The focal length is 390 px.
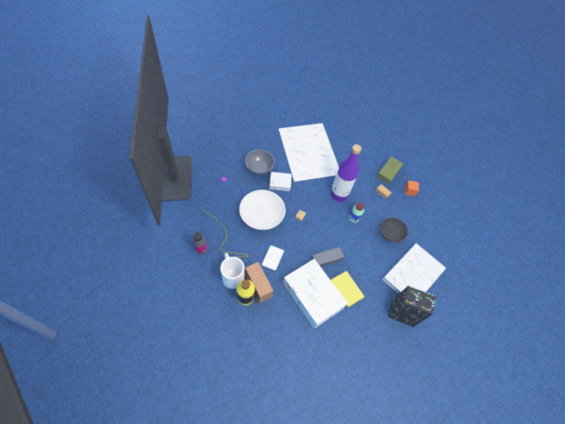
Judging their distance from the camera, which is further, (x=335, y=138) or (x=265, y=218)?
(x=335, y=138)

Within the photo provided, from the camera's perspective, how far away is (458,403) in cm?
124.6

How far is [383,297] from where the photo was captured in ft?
4.612

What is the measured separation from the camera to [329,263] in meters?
1.448

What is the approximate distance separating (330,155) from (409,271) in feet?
1.984

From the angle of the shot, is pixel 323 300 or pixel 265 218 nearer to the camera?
pixel 323 300

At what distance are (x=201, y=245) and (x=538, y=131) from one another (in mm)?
1712

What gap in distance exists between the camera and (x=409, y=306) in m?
1.232

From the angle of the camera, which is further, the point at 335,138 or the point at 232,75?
the point at 232,75

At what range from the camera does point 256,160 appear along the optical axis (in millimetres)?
1664

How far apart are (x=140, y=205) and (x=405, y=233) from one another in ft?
3.435

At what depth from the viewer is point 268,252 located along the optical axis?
4.780ft

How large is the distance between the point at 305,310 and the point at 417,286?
43.2 centimetres

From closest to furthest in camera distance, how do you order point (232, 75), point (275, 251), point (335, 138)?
1. point (275, 251)
2. point (335, 138)
3. point (232, 75)

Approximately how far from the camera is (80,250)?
1403 mm

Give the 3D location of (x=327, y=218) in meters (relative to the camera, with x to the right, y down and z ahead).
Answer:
(0.181, 0.024, 1.555)

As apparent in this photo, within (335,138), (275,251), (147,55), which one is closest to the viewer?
(147,55)

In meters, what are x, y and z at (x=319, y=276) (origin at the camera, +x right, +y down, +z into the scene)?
(0.131, 0.227, 1.359)

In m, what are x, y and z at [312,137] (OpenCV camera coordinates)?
(0.137, -0.340, 1.763)

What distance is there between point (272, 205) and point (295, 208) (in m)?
0.093

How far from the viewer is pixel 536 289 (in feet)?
4.822

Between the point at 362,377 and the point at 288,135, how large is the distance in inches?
41.18

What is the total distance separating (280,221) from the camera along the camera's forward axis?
58.12 inches
